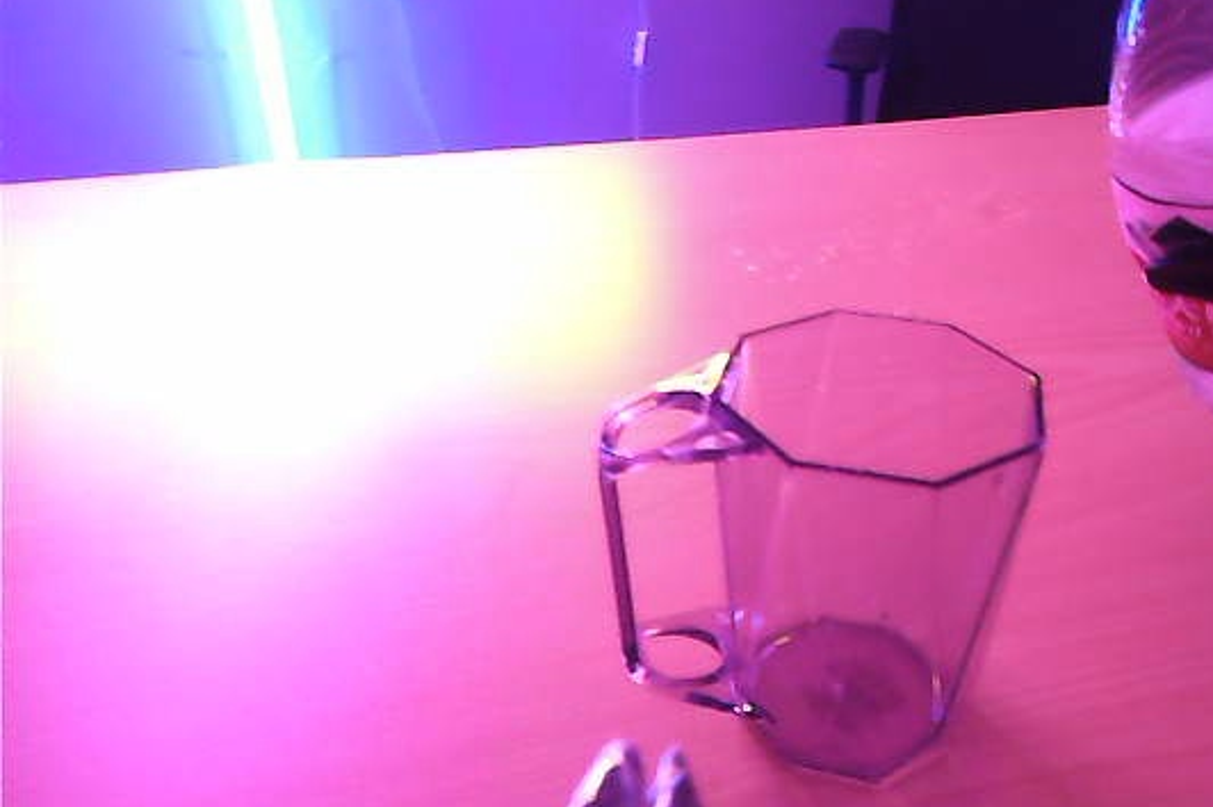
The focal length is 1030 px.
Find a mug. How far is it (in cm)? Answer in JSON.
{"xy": [869, 443], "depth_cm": 29.2}
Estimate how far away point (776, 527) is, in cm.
23.1
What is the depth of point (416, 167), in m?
0.665
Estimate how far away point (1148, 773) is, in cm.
27.8
